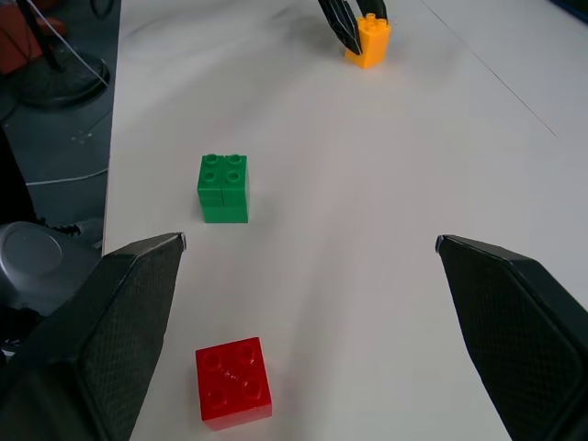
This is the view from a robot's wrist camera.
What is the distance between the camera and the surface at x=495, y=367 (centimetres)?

Approximately 7.4 centimetres

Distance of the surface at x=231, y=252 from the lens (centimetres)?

Approximately 24.6 centimetres

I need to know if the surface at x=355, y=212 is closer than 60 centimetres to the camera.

Yes

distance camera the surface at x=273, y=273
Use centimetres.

Approximately 23.6 centimetres

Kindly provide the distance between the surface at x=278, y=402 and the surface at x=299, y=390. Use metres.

Approximately 0.012 metres

